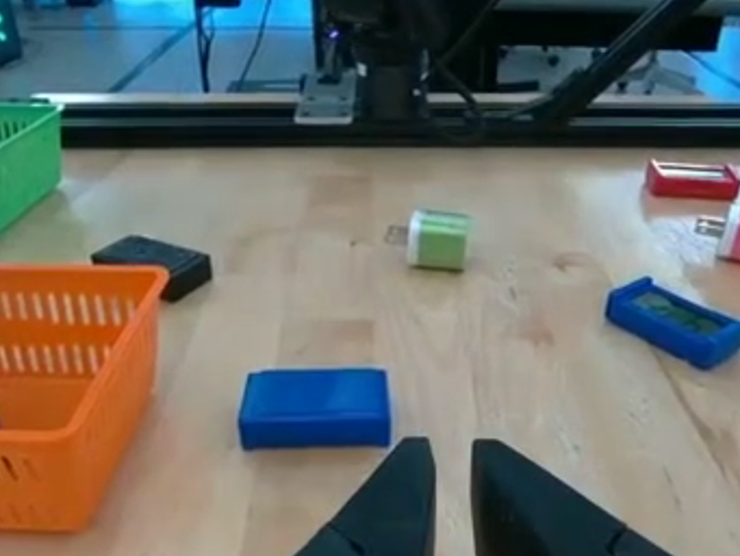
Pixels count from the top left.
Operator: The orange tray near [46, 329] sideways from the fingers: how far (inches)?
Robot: left by 6.3in
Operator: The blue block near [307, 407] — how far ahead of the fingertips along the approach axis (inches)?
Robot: 6.5in
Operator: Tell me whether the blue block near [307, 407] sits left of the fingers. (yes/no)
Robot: yes
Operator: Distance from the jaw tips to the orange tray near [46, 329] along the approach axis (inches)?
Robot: 7.7in
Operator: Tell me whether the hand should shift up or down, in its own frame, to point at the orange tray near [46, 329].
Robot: down
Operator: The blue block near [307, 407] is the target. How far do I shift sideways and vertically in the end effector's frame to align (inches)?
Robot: left by 1.7in, down by 2.7in
